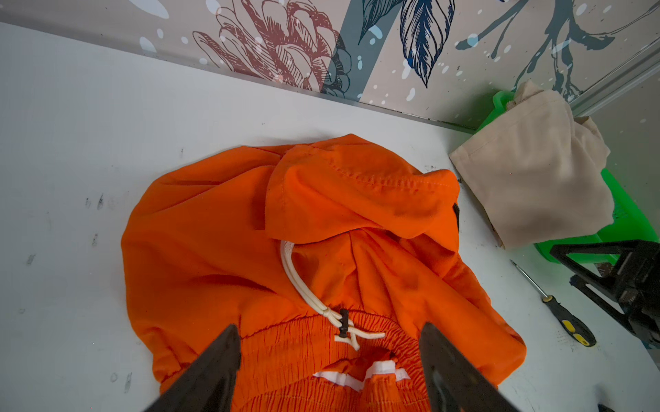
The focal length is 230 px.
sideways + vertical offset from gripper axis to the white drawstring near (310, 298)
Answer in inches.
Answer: 0.6 in to the left and 3.0 in down
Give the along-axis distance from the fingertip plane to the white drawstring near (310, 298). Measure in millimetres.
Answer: About 85 mm
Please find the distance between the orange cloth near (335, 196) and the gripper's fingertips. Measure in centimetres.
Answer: About 12.1 cm
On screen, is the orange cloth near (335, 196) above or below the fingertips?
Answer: Above
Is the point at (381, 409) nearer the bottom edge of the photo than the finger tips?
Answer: Yes
